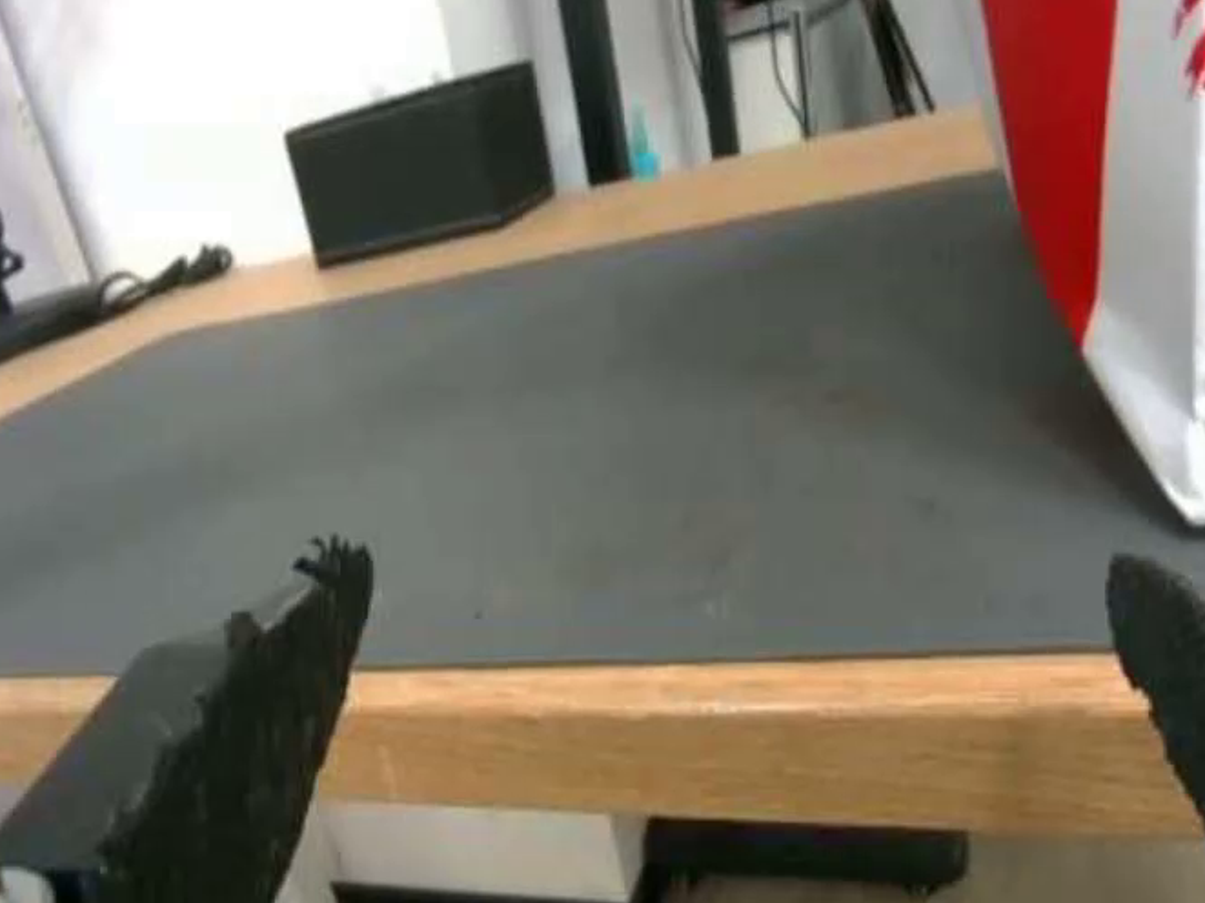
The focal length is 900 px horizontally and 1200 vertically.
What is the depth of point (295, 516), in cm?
36.4
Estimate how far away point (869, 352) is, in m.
0.351
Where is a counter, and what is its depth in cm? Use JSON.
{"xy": [668, 741], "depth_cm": 21.9}
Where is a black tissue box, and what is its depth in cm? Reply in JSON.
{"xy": [423, 159], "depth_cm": 77.5}
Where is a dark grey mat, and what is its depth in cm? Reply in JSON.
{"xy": [614, 450], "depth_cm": 33.5}
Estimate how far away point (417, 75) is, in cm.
88.3
